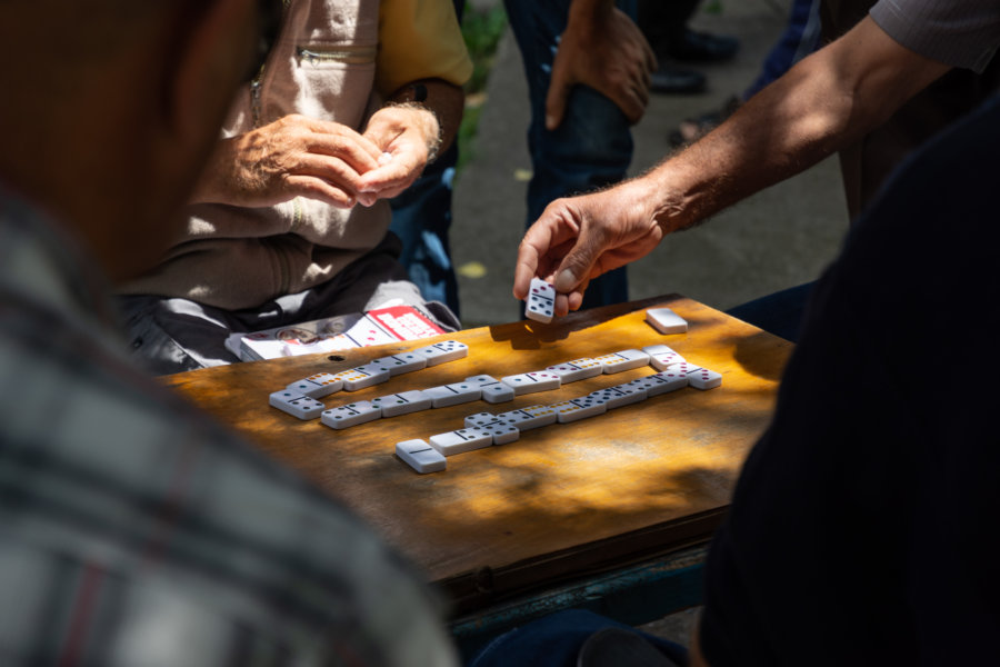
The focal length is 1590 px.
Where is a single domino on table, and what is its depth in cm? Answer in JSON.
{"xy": [461, 440], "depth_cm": 118.3}
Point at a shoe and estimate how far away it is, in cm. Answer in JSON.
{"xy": [702, 123], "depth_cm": 295.7}
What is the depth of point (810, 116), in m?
1.539
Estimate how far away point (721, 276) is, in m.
2.544
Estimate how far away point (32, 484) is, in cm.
67.7
